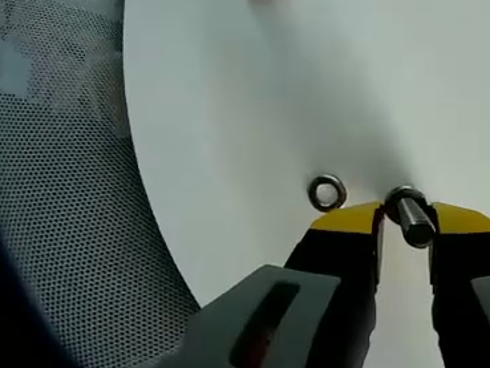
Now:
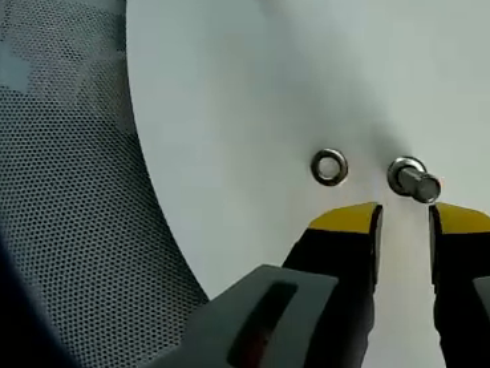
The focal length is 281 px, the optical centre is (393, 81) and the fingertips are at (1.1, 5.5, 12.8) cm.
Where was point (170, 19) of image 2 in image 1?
[167, 30]
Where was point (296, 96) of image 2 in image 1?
[294, 115]
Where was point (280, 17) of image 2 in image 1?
[279, 32]
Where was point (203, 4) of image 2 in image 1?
[201, 17]
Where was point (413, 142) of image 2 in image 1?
[416, 149]
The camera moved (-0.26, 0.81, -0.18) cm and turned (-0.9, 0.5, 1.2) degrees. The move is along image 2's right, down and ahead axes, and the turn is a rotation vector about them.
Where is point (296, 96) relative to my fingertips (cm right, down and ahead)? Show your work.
Match in image 1: (294, 115)
Lens distortion: small
With the camera's turn undone = (294, 115) rotated by (0.9, -0.5, -1.2) degrees = (292, 113)
Disparity in y = 113 - 96 = 17 px
Pixels from centre = 113 - 81 = 32 px
Depth = (focal length × move down - pixels from centre × move ahead) / disparity = (281 × 0.81 - 32 × (-0.18)) / 17 = (227.61 - (-5.76)) / 17 = 233.37 / 17 = 13.7 cm
Right of the camera ≈ -5.0 cm
Down from the camera ≈ 0.8 cm
From the fingertips = (right, down, depth) - fingertips = (-5.0, 0.8, 13.7) - (1.1, 5.5, 12.8) = (-6.1, -4.7, 0.9) cm
If I closed now, would that point be between the fingertips? no
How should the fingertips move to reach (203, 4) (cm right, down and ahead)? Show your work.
Match in image 1: (201, 17)
Lens distortion: too large to triangulate
Depth ≈ 15.6 cm
Right of the camera ≈ -13.1 cm
Down from the camera ≈ -5.3 cm
From the fingertips = (right, down, depth) - fingertips = (-13.1, -5.3, 15.6) - (1.1, 5.5, 12.8) = (-14.2, -10.8, 2.8) cm
If I closed now, would that point be between the fingertips? no
